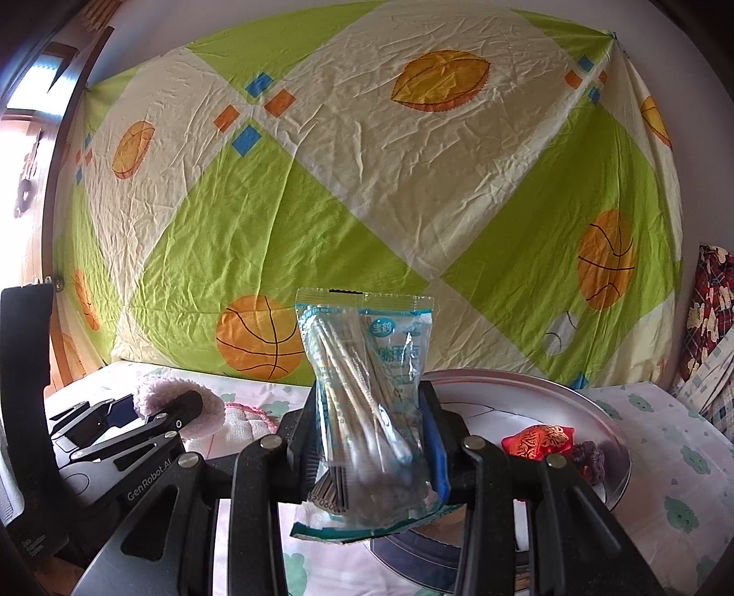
further back: the point at (x=526, y=265) or the red pouch at (x=539, y=440)	The point at (x=526, y=265)
camera depth of the point at (x=163, y=281)	0.377m
the point at (x=261, y=226) distance from viewpoint	0.342m
the point at (x=389, y=491) depth	0.079m
camera-to-point at (x=280, y=226) distance	0.341m
measured depth of the point at (x=294, y=349)	0.403m
viewer distance to the point at (x=398, y=112)	0.294m
